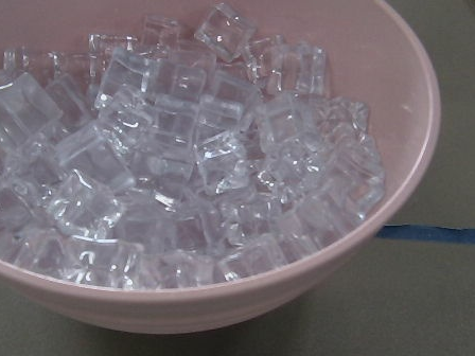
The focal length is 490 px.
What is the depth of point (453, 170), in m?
0.280
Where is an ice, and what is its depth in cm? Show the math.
Pixel: (225, 31)
Opposite edges: (206, 18), (244, 45)
Apparent size = sqrt((244 - 206)^2 + (45 - 18)^2) = 47 px
Actual size: about 2.5 cm
Depth = focal length * actual size / apparent size = 490 * 2.5 / 47 = 26.1 cm
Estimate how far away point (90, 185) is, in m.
0.185
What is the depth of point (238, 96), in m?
0.240
